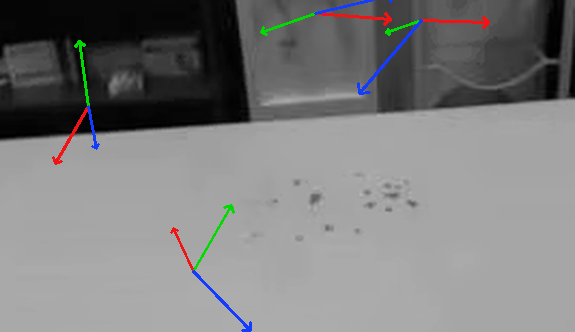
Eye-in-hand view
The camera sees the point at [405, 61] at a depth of 1.957m.
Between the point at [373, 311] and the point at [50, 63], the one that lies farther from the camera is the point at [50, 63].
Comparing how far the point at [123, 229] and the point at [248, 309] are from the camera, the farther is the point at [123, 229].
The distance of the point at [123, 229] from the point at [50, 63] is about 1.514m.
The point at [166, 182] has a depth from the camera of 0.553m.
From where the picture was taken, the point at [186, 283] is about 0.427m away.
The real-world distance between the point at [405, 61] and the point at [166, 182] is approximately 1.496m.
